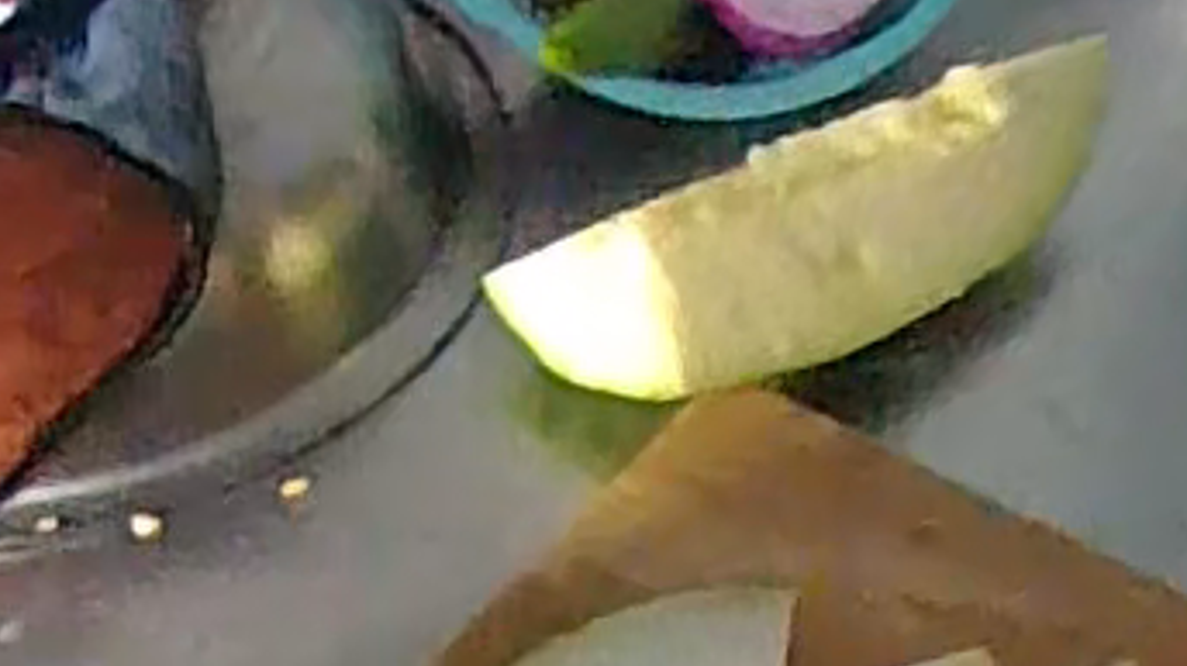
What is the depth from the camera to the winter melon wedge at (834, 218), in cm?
69.8
